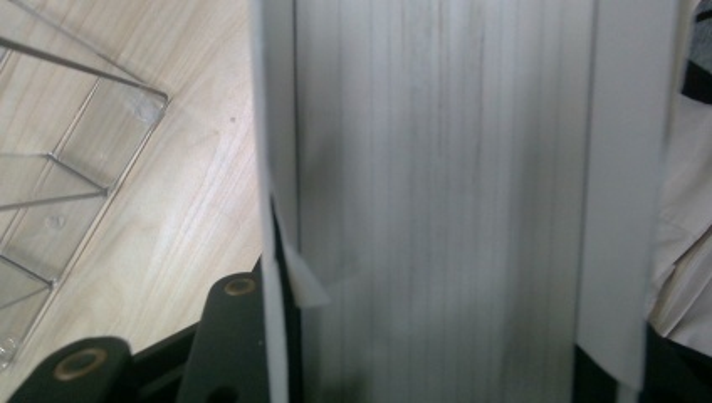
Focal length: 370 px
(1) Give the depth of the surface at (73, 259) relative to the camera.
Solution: Roughly 26.2 cm
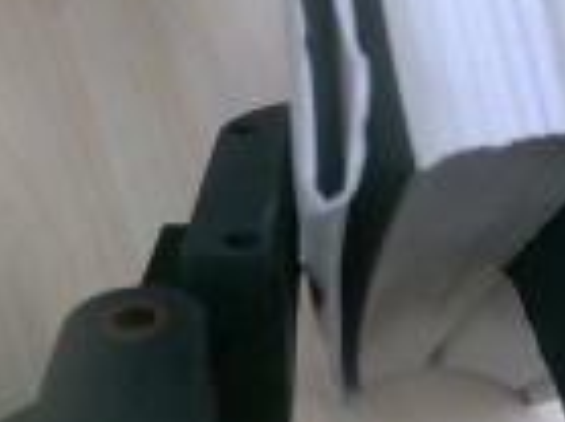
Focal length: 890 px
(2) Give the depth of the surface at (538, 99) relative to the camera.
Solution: Roughly 6.9 cm
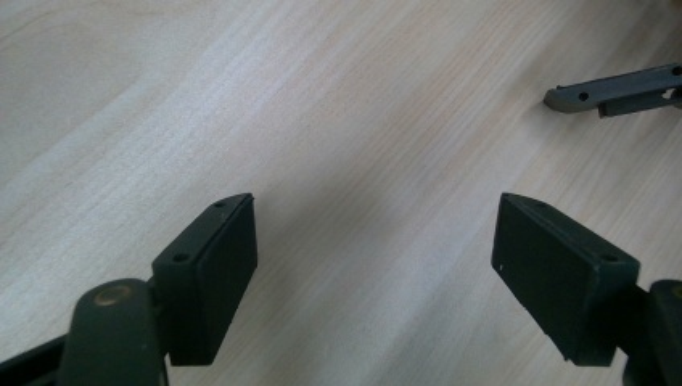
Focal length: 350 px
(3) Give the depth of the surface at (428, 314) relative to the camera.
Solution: Roughly 13.4 cm
